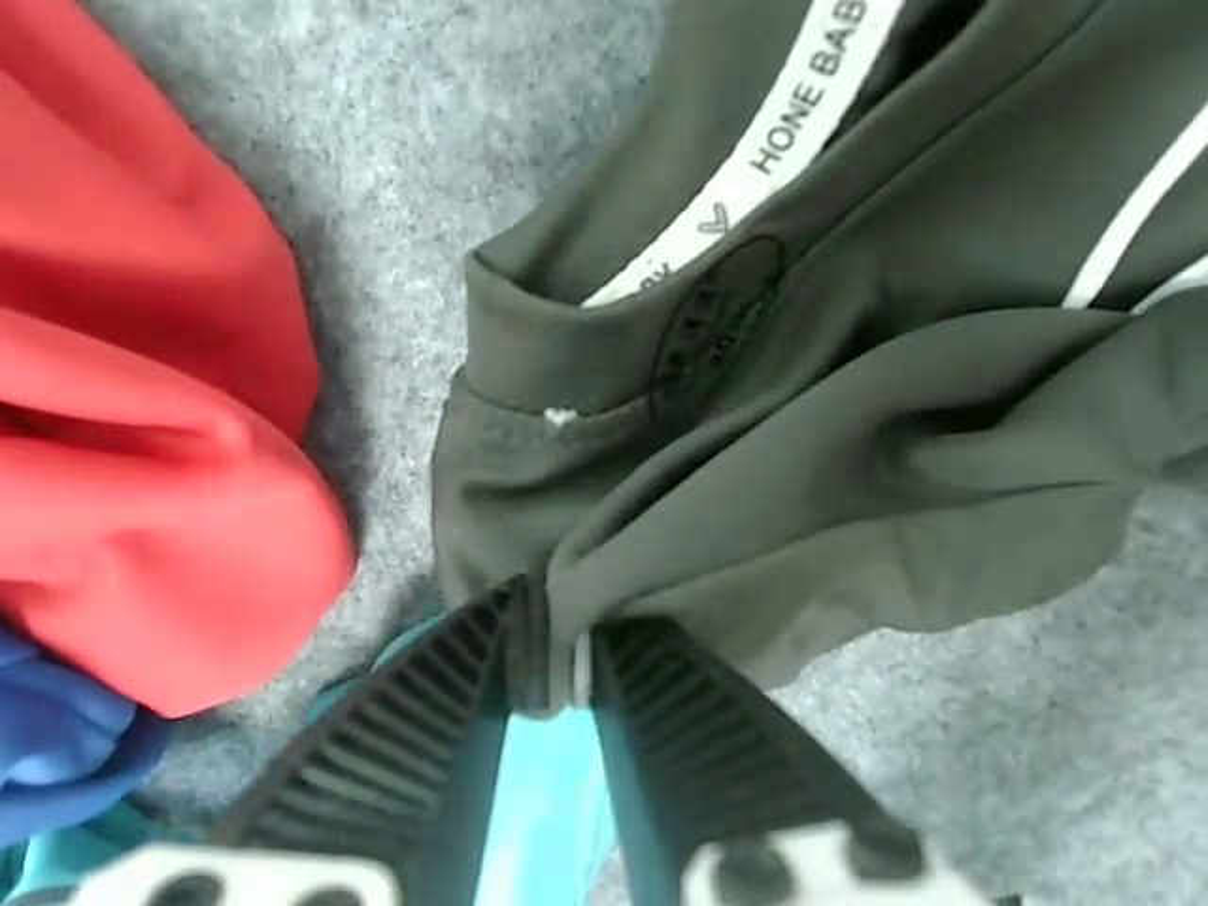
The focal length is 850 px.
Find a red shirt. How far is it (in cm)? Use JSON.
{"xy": [133, 435], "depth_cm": 11.6}
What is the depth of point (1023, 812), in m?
0.20
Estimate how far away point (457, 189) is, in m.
0.15
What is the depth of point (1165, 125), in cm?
13.8
